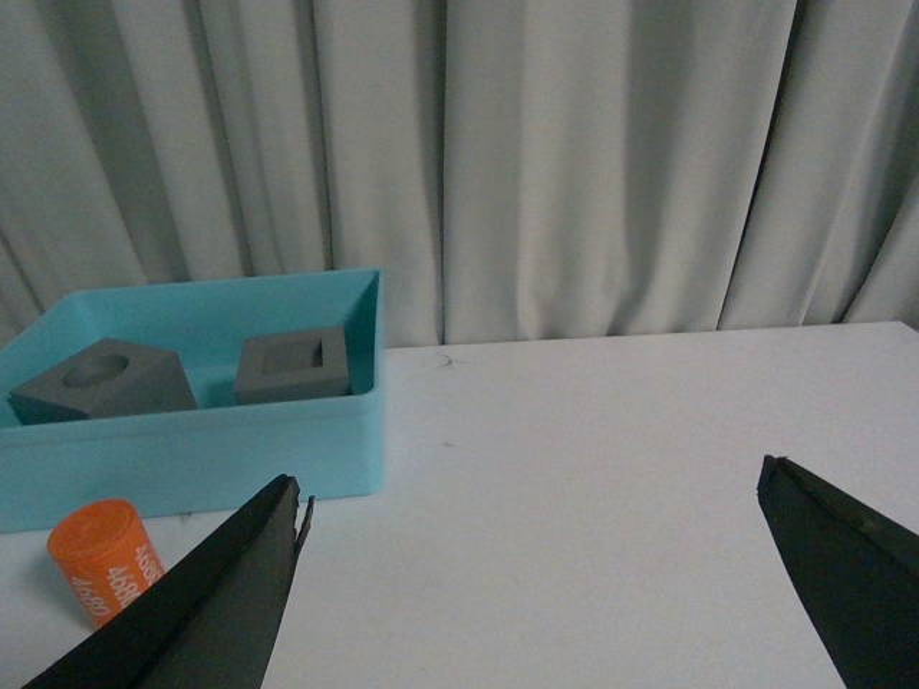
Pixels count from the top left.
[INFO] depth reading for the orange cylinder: 32 centimetres
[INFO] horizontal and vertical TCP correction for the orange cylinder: left: 21 centimetres, down: 19 centimetres
